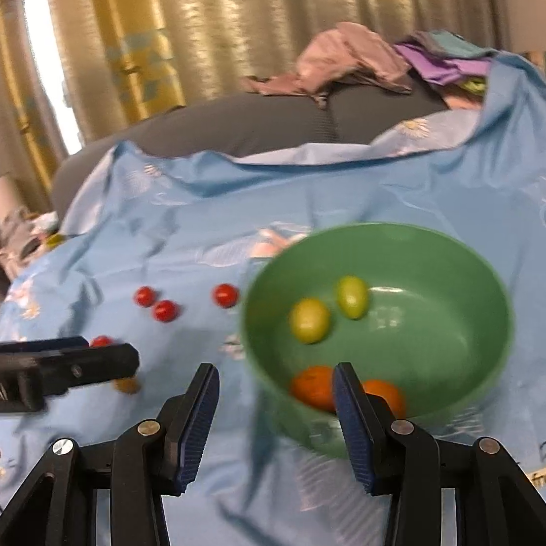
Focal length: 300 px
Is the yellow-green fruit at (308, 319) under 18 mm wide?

no

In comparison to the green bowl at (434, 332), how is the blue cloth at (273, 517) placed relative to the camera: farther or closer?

closer

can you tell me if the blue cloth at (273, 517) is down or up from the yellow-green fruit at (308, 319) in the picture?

down

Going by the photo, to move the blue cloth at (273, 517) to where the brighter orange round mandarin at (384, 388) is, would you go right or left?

right

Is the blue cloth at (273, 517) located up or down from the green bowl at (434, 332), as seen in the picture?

down

